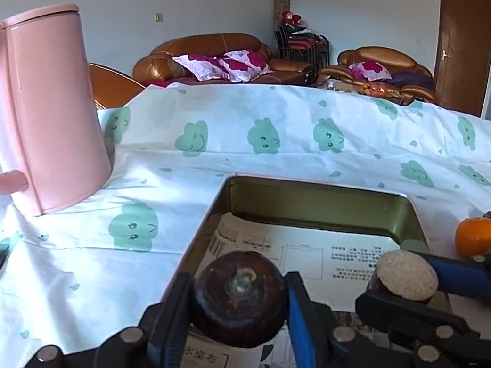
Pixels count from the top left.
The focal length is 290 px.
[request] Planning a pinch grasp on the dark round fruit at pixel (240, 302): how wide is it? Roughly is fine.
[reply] Close to 35 mm.
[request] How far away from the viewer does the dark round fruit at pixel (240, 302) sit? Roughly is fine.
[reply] The camera is 100 mm from the dark round fruit at pixel (240, 302).
